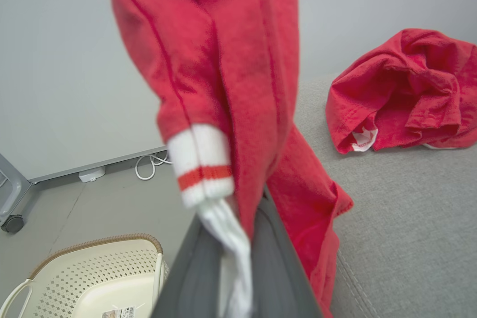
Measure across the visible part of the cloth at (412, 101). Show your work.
Physical size ≈ 12.7 cm
Endpoints: (409, 28), (415, 145)
Size in pixels = √((415 - 409)² + (145 - 28)²) = 117 px
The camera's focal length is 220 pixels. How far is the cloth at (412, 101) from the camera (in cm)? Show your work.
Depth = focal length × physical size / size in pixels = 220 × 12.7 / 117 = 23.9 cm
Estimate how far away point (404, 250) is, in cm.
18.6
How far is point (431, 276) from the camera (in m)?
0.17
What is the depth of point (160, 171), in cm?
86.1
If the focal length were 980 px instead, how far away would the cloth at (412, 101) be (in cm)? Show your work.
Depth = focal length × physical size / size in pixels = 980 × 12.7 / 117 = 106.4 cm
